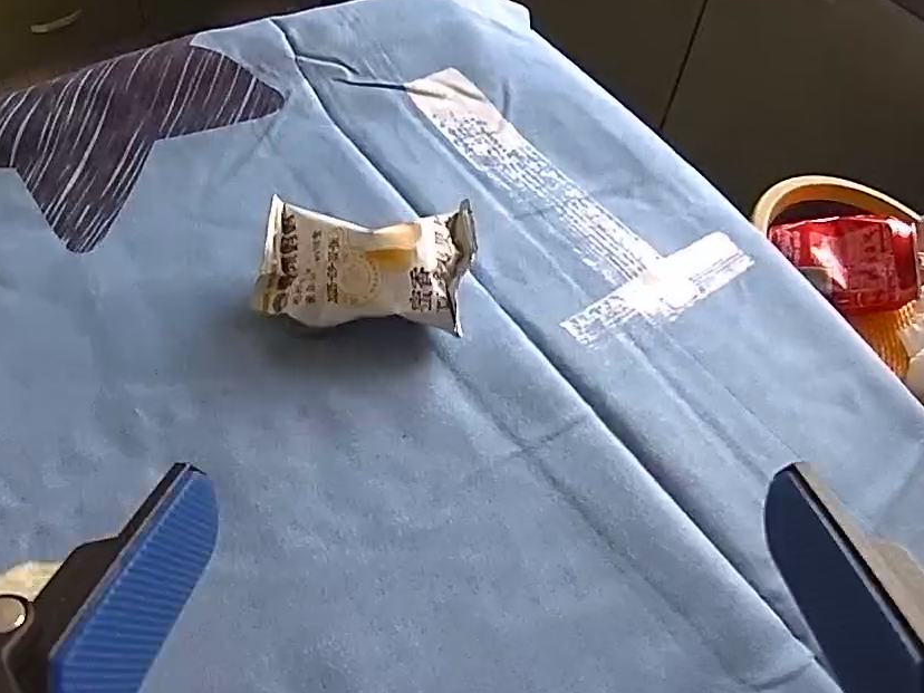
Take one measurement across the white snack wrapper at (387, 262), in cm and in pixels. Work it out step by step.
Physical size ≈ 8.3 cm
Opposite edges: (264, 255), (468, 268)
Size in the image = √((468 − 264)² + (268 − 255)²) = 204 px
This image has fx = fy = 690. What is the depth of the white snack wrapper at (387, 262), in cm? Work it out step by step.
Distance from the camera = focal length × physical size ÷ size in the image = 690 × 8.3 ÷ 204 = 28.1 cm
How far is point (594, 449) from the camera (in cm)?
25.5
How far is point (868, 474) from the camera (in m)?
0.263
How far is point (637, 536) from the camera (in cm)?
23.3
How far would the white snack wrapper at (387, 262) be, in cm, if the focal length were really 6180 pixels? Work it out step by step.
Distance from the camera = focal length × physical size ÷ size in the image = 6180 × 8.3 ÷ 204 = 251.4 cm
